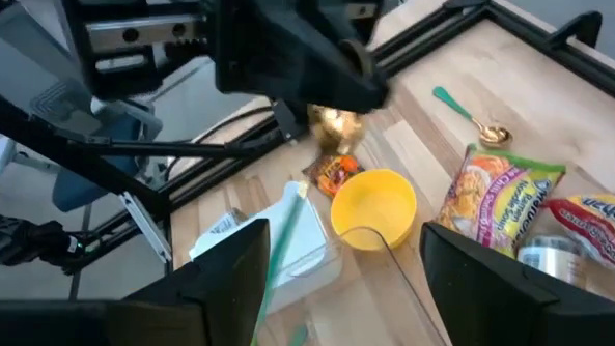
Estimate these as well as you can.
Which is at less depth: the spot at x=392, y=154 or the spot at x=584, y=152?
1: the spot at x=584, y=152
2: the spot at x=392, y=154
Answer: 1
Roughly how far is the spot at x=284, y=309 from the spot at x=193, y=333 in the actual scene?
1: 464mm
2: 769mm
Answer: 1
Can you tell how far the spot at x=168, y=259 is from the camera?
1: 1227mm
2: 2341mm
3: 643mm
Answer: 3
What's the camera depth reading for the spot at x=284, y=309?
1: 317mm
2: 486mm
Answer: 2
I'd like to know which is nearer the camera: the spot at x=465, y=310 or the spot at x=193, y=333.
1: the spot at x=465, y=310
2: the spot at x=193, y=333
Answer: 2
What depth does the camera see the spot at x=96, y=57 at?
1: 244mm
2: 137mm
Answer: 2
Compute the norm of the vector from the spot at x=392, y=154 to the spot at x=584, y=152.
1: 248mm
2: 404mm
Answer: 1
